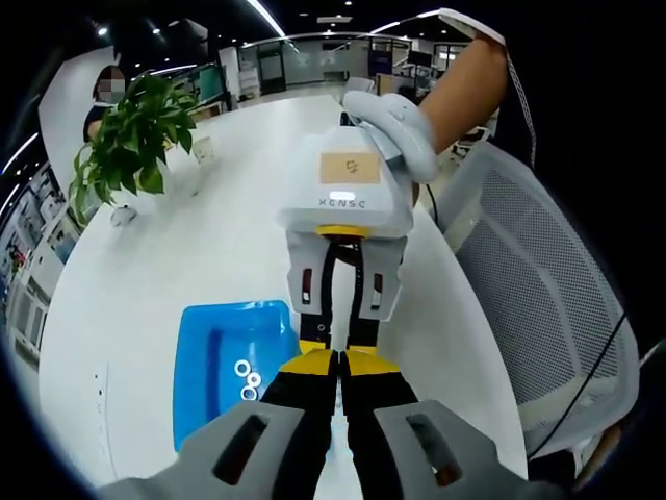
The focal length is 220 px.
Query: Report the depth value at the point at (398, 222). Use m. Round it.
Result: 0.10 metres
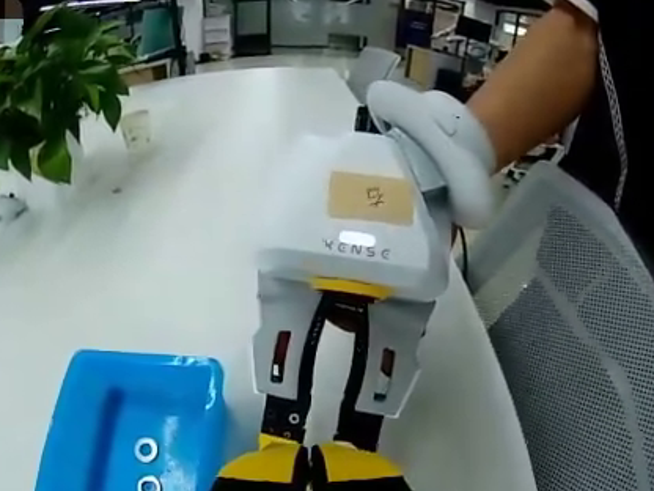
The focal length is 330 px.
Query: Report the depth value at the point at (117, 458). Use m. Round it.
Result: 0.17 metres
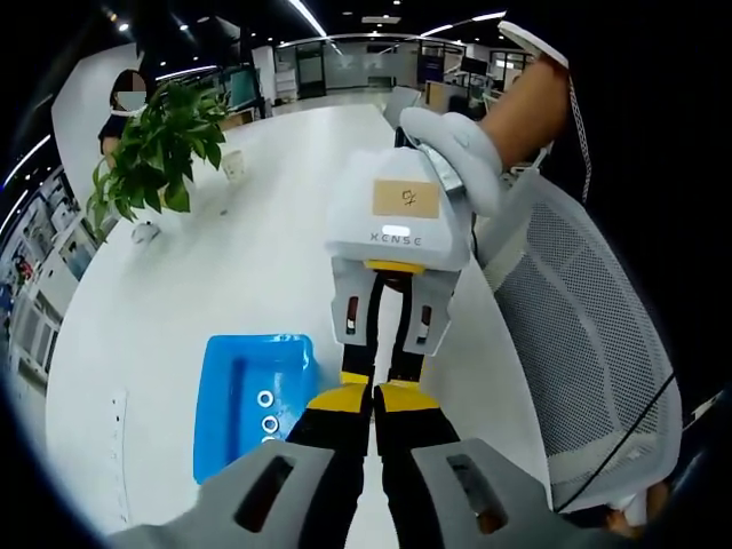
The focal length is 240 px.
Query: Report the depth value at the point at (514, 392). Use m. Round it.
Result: 0.22 metres
